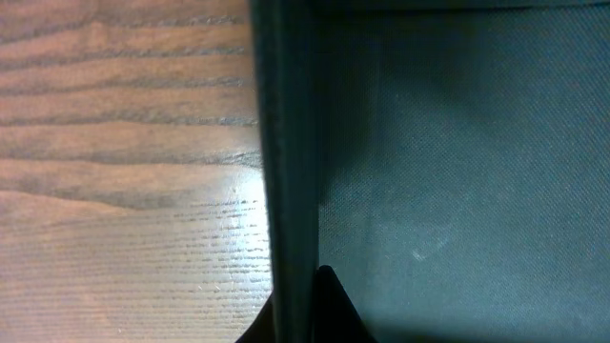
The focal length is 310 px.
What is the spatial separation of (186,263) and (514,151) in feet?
0.440

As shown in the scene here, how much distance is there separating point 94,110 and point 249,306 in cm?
10.2

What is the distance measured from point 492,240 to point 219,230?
0.105 m

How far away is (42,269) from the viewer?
0.143 meters

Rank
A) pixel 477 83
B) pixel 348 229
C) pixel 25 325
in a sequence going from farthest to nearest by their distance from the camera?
pixel 25 325 > pixel 348 229 > pixel 477 83

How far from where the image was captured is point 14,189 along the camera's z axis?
0.129 meters

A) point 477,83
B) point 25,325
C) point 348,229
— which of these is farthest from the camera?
point 25,325

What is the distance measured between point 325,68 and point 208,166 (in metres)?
0.056

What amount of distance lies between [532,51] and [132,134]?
13.7 cm

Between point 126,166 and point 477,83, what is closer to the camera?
point 477,83

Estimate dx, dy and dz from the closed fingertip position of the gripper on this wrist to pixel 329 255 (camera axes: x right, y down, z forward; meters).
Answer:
(0.010, 0.000, 0.028)

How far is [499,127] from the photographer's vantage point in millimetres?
100

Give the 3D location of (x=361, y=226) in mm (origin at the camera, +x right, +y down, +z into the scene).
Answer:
(21, 21, 118)

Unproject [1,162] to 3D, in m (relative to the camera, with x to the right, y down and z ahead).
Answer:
(-0.125, -0.004, 0.125)

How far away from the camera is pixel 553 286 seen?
0.393 ft

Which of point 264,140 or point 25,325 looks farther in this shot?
point 25,325

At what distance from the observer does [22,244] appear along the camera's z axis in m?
0.139

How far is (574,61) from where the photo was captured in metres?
0.092

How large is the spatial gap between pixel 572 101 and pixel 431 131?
4.3 centimetres

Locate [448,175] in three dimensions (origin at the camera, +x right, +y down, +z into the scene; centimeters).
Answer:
(4.9, 0.1, 10.7)

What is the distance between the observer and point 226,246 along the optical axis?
0.129 meters

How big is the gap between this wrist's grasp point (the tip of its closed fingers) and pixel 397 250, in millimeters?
44

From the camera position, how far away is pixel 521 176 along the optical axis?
0.105 metres

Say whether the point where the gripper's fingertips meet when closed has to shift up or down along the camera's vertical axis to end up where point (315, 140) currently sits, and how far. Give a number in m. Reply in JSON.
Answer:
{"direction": "up", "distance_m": 0.045}

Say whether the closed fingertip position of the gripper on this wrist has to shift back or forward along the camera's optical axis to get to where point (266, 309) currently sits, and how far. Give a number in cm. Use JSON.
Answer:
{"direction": "back", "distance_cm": 2.9}

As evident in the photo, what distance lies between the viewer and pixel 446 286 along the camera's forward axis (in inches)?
4.89

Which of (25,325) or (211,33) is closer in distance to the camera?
(211,33)
